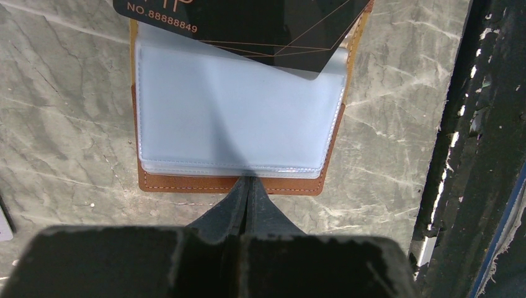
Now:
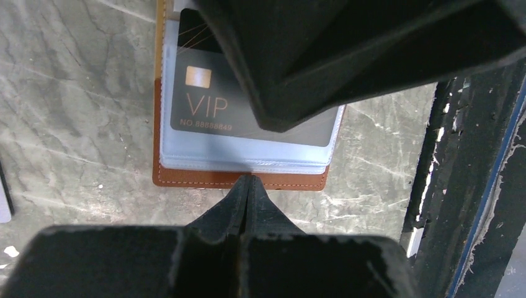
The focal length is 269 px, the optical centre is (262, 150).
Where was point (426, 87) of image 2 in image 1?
[436, 89]
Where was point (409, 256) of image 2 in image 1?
[420, 264]
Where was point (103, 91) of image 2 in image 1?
[83, 115]
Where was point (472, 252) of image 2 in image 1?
[495, 261]
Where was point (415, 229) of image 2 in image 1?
[426, 238]
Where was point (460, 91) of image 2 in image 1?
[479, 91]
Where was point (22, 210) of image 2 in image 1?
[22, 228]
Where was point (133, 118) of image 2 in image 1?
[115, 139]
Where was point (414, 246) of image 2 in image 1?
[425, 254]
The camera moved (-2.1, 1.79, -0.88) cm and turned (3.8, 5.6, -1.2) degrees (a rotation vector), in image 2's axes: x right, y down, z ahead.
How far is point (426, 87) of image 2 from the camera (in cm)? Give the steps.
Same point in image 1: (436, 89)
Lens distortion: small
Without the rotation = (436, 89) rotated by (-3.8, -5.6, 1.2) degrees = (400, 113)
Parallax in x = 400 - 426 = -26 px
Pixels from centre = 400 - 262 = 138 px
Depth = (focal length × move right - pixels from centre × move ahead) / parallax = (269 × (-2.1) - 138 × (-0.88)) / (-26) = (-564.9 - (-121.44)) / (-26) = -443.46 / (-26) = 17.1 cm
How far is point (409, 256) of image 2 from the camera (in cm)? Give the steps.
Same point in image 1: (420, 264)
Lens distortion: small
Without the rotation = (420, 264) rotated by (-3.8, -5.6, 1.2) degrees = (388, 282)
Parallax in y = 282 - 256 = 26 px
Pixels from centre = 282 - 150 = 132 px
Depth = (focal length × move down - pixels from centre × move ahead) / parallax = (269 × 1.79 - 132 × (-0.88)) / 26 = (481.51 - (-116.16)) / 26 = 597.67 / 26 = 23.0 cm
